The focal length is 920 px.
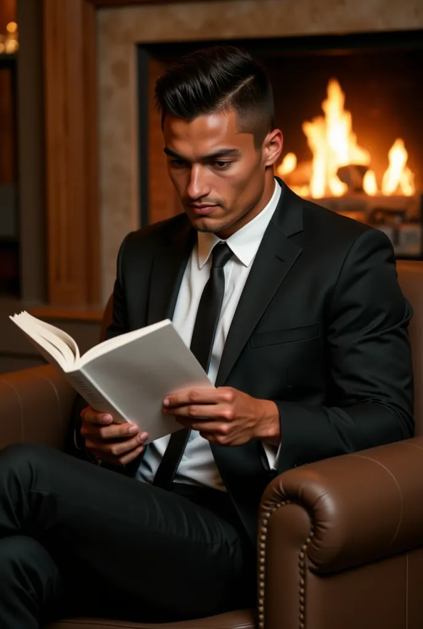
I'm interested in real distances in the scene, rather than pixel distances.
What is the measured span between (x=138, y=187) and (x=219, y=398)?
221 centimetres

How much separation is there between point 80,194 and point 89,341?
1.79 ft

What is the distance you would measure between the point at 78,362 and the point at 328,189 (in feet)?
7.66

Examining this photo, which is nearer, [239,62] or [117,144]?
[239,62]

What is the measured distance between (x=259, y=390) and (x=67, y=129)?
2.05 meters

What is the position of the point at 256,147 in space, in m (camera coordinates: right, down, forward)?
(0.08, -0.29, 1.60)

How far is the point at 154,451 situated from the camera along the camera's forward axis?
5.36 feet

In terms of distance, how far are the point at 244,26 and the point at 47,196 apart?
36.6 inches

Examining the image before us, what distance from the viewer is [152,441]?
4.95ft

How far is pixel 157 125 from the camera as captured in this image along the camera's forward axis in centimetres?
346

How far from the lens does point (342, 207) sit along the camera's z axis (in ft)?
11.2

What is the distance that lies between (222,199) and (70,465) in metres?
0.52

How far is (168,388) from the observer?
133cm

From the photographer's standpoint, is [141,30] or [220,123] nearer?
[220,123]

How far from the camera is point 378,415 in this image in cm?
147

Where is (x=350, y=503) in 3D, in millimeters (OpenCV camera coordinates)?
(186, 254, 1236)

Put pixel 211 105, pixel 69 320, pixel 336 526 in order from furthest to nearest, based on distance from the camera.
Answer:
pixel 69 320
pixel 211 105
pixel 336 526

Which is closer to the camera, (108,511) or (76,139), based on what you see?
(108,511)

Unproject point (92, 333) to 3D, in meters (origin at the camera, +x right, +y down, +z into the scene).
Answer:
(-0.42, 0.07, 3.27)

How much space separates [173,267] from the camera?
1741mm

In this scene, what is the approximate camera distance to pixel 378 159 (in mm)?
3424

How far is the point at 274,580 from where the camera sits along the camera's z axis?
1271 mm

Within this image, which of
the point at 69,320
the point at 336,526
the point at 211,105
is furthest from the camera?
the point at 69,320
